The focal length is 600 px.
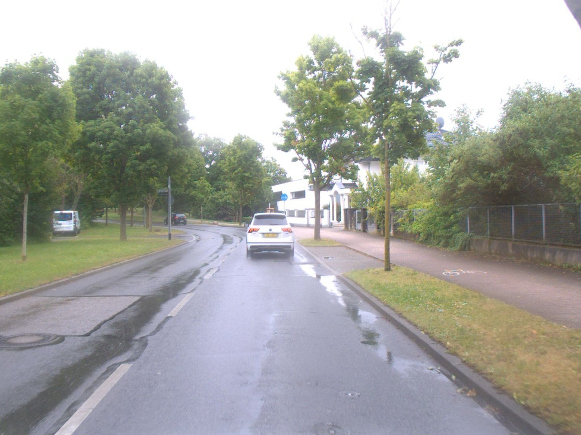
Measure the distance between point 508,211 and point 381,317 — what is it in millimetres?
10924

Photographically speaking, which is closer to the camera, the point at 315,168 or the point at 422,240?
the point at 422,240

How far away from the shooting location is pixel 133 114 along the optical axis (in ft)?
104

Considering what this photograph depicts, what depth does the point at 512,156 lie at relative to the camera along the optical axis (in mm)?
17520

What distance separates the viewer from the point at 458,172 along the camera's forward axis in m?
18.1

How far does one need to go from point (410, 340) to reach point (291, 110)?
24.7m

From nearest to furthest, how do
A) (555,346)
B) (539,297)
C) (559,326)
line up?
(555,346)
(559,326)
(539,297)

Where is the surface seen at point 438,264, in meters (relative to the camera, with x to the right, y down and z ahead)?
(4.28, 1.30, 17.55)

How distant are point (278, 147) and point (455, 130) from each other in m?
12.4

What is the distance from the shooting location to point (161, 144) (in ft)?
105

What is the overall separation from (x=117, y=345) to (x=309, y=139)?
24434 mm

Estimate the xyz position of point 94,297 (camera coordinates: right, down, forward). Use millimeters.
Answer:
(-4005, 1556, 12247)

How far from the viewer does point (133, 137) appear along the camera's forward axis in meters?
31.8

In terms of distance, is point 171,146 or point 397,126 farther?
point 171,146

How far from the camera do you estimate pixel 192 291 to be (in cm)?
1284

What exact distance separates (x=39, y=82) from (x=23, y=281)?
8629 millimetres

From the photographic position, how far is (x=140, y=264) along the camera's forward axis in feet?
67.8

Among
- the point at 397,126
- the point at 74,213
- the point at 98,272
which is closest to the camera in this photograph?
the point at 397,126

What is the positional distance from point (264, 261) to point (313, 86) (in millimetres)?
11897

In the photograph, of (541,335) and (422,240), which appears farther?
(422,240)

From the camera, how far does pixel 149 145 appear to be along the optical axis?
105ft

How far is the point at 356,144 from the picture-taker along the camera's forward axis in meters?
30.7

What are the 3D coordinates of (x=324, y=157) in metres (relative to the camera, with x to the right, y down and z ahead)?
(1.79, -3.02, 31.89)
